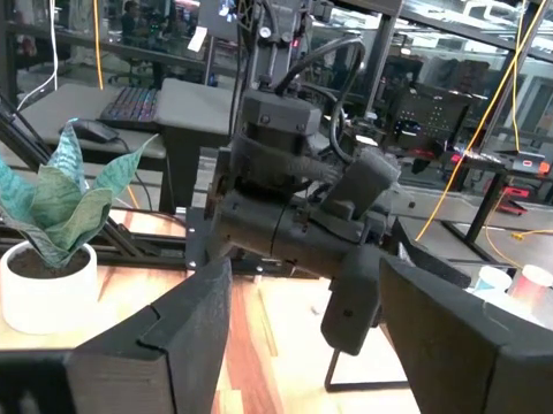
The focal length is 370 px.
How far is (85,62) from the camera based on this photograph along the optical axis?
330.3cm

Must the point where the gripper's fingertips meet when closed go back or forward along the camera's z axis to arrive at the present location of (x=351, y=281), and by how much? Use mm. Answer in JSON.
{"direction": "forward", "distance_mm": 145}

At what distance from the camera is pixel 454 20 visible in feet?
11.53

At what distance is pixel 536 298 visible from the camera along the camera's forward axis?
377 millimetres

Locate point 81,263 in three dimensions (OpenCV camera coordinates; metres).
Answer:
(-0.238, 0.069, 0.452)

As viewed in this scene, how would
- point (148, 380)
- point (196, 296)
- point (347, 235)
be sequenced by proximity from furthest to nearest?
point (347, 235), point (196, 296), point (148, 380)

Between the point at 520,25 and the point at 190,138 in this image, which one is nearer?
the point at 190,138

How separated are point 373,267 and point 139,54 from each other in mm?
3629

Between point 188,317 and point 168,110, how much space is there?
962mm

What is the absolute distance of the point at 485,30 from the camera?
3557 mm

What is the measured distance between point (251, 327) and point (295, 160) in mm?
316

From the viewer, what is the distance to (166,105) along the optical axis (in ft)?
3.28

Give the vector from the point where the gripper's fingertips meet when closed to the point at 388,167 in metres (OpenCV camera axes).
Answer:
(0.072, -0.048, 0.165)

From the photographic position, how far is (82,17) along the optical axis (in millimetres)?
3170

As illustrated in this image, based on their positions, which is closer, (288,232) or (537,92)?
(288,232)

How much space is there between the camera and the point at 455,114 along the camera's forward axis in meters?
2.26

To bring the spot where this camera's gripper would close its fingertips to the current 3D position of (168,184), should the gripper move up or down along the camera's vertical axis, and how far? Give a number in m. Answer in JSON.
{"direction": "up", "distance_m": 0.076}

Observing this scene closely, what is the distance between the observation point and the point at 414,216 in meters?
3.50

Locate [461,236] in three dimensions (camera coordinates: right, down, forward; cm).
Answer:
(164.1, 26.0, 330.2)

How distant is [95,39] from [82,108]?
108.78 inches

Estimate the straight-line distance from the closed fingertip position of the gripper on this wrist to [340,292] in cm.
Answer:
15.7

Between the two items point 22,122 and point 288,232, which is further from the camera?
point 22,122

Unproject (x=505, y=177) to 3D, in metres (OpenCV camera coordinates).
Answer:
(1.769, -0.228, 2.871)

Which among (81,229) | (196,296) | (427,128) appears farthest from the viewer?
(427,128)

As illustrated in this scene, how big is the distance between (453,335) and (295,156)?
0.21 m

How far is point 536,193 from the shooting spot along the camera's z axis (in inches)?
188.18

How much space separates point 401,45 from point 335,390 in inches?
146.06
